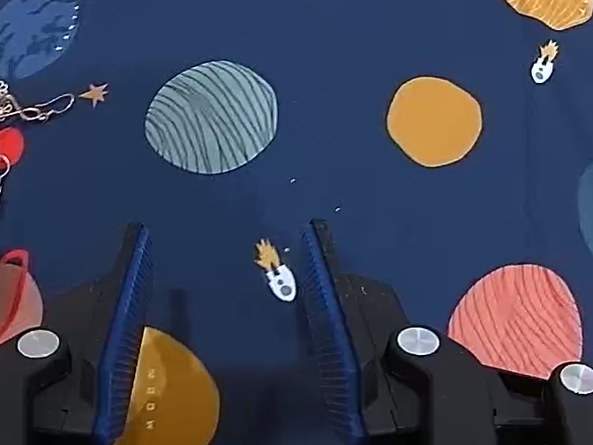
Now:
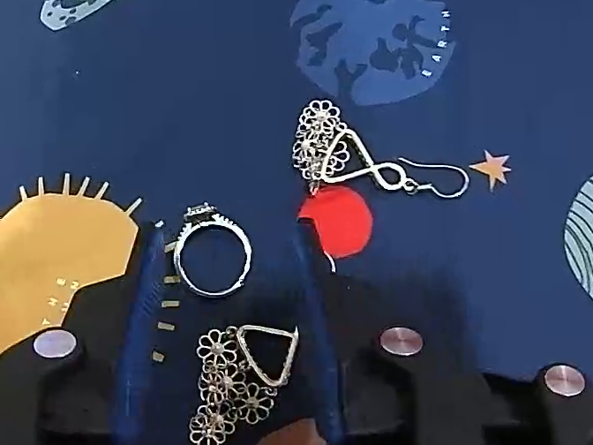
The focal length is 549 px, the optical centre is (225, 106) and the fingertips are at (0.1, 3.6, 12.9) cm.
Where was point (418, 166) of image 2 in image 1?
[47, 104]
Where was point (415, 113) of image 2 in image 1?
[49, 74]
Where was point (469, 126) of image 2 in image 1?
[82, 72]
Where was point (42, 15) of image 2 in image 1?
out of view
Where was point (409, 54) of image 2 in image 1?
[50, 40]
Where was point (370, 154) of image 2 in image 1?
[19, 105]
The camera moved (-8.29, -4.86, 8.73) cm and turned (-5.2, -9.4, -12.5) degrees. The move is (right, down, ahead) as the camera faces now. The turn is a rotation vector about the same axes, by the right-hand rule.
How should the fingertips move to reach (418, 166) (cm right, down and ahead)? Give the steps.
In image 1: (47, 104)
Lens distortion: small
With the camera's turn undone = (47, 104) rotated by (5.2, 9.4, 12.5) degrees = (151, 28)
Shift in x = 151 - 418 = -267 px
Pixels from centre = 151 - 225 = -74 px
Depth = (focal length × move right - pixels from centre × move ahead) / shift = (549 × (-8.29) - (-74) × 8.73) / (-267) = (-4551.21 - (-646.02)) / (-267) = -3905.19 / (-267) = 14.6 cm
Right of the camera ≈ 5.4 cm
Down from the camera ≈ 1.7 cm
From the fingertips = (right, down, depth) - fingertips = (5.4, 1.7, 14.6) - (0.1, 3.6, 12.9) = (5.3, -1.9, 1.7) cm
Between the fingers? no
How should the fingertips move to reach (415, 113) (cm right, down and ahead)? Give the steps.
In image 1: (49, 74)
Lens distortion: small
With the camera's turn undone = (49, 74) rotated by (5.2, 9.4, 12.5) degrees = (158, -1)
Shift in x = 158 - 415 = -257 px
Pixels from centre = 158 - 225 = -67 px
Depth = (focal length × move right - pixels from centre × move ahead) / shift = (549 × (-8.29) - (-67) × 8.73) / (-257) = (-4551.21 - (-584.91)) / (-257) = -3966.3 / (-257) = 15.4 cm
Right of the camera ≈ 5.6 cm
Down from the camera ≈ 0.2 cm
From the fingertips = (right, down, depth) - fingertips = (5.6, 0.2, 15.4) - (0.1, 3.6, 12.9) = (5.5, -3.4, 2.5) cm
Between the fingers? no
